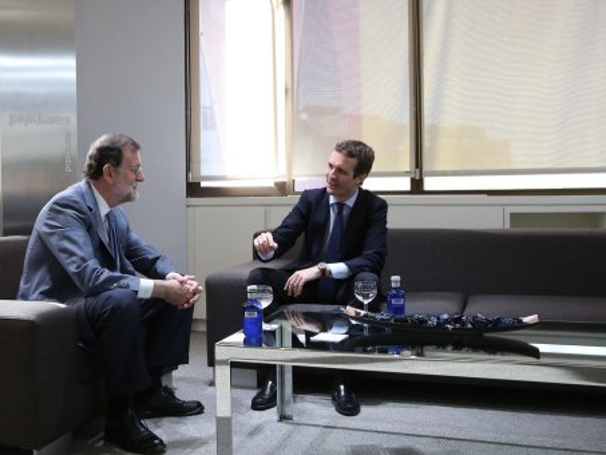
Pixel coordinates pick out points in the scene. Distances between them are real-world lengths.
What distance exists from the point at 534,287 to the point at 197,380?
1.69m

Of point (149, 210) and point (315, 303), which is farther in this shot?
point (149, 210)

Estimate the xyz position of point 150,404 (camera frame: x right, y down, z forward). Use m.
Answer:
(-0.61, 0.71, 3.15)

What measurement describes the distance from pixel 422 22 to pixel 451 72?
358 mm

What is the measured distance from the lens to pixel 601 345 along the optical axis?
2.46m

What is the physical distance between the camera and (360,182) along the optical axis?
371 cm

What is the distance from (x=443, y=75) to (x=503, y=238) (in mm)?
1213

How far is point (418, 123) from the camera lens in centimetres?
483

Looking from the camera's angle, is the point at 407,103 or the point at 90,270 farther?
the point at 407,103

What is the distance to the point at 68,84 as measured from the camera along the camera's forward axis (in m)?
4.57

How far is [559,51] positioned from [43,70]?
291 cm

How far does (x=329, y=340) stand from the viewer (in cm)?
251

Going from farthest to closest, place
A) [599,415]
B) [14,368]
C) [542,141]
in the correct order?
1. [542,141]
2. [599,415]
3. [14,368]

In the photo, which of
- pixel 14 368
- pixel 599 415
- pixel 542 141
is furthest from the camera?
pixel 542 141

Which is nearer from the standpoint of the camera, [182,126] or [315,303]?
[315,303]

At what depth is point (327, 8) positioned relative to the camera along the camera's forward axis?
4965 millimetres

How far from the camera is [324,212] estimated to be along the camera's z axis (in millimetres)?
3745

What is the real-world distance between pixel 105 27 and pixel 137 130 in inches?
25.9

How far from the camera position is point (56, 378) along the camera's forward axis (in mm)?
2567

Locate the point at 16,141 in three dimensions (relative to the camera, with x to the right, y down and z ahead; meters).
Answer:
(-1.58, -0.48, 4.32)

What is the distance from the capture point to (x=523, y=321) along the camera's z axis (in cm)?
271

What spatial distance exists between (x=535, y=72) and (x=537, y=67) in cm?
3

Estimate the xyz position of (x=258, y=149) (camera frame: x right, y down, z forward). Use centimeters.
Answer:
(-29, -51, 514)
